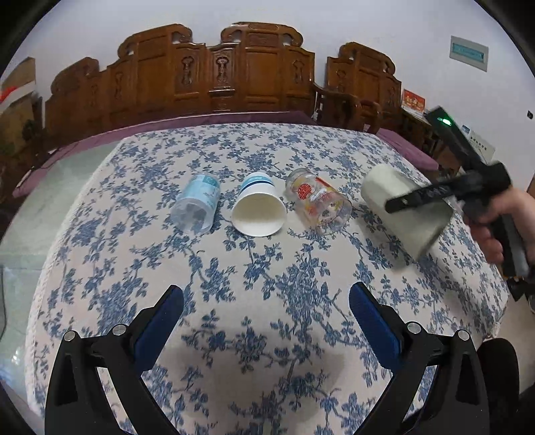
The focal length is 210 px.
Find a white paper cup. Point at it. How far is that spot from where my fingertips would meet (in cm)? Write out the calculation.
Where the fingertips would meet: at (266, 281), depth: about 13.1 cm
White paper cup: at (259, 213), depth: about 27.1 cm
Ahead = object depth - fingertip depth = 27.1 - 13.1 = 14.0 cm
Right of the fingertips: about -1.0 cm
Down from the fingertips: about -5.3 cm
Straight-line distance = sqrt(ahead^2 + right^2 + down^2) = sqrt(14.0^2 + (-1.0)^2 + (-5.3)^2) = 15.0 cm
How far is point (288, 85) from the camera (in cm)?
109.5
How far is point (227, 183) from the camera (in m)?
0.373
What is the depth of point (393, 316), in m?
0.075
